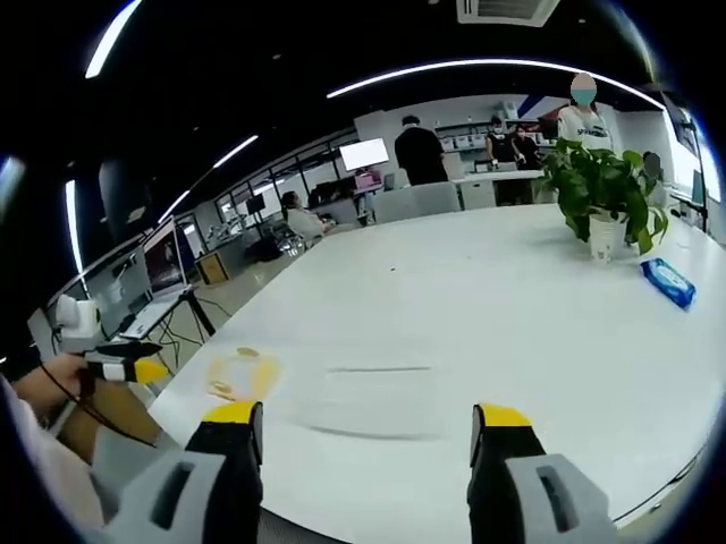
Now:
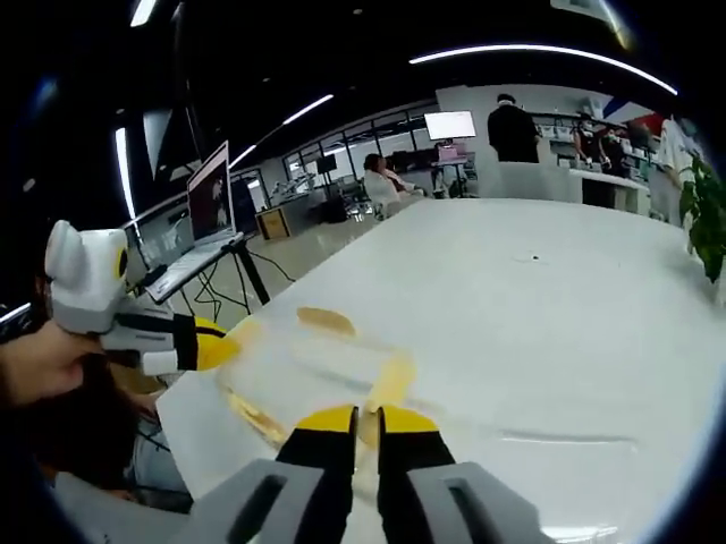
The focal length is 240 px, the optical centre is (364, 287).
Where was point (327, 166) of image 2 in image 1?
[256, 206]
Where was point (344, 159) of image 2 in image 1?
[272, 196]
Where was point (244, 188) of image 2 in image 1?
[181, 234]
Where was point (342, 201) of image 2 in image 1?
[273, 238]
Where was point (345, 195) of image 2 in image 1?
[276, 232]
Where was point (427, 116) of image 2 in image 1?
[342, 148]
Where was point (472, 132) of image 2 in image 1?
[385, 157]
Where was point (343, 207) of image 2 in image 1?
[275, 245]
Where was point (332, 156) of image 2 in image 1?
[261, 196]
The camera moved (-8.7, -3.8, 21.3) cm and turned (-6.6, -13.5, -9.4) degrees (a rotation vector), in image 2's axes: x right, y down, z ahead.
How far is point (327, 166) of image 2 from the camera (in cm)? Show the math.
Same point in image 1: (256, 206)
Lens distortion: too large to triangulate
Depth by eye ≈ 385.3 cm
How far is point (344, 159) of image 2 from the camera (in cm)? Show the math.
Same point in image 1: (272, 196)
Lens distortion: too large to triangulate
Depth by eye ≈ 468.3 cm
